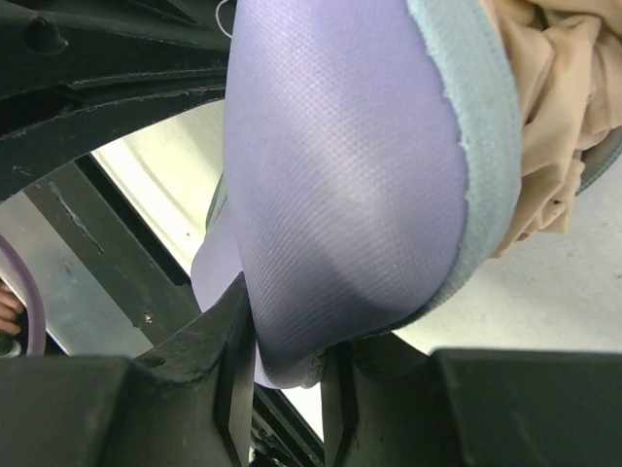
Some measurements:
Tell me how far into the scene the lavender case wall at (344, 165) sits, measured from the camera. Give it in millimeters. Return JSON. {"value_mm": 67}
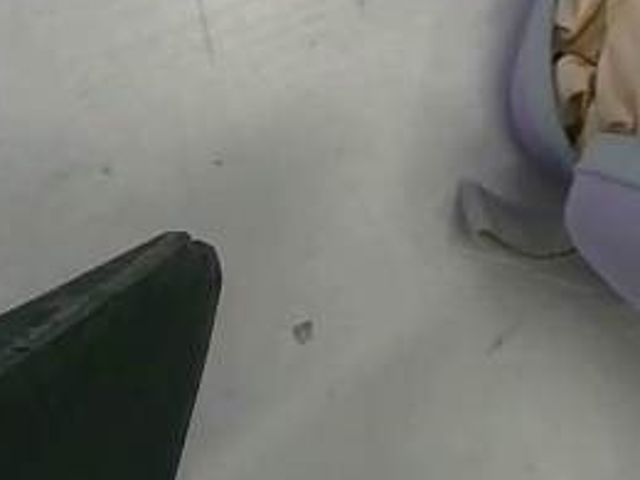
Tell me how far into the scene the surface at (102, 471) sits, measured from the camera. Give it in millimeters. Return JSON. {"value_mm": 122}
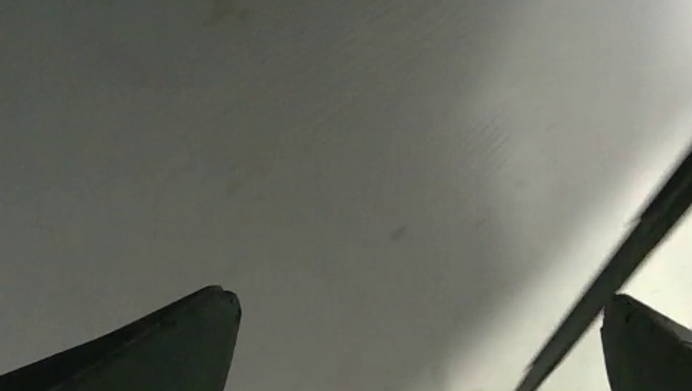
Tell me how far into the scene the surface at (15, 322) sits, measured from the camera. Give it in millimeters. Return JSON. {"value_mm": 231}
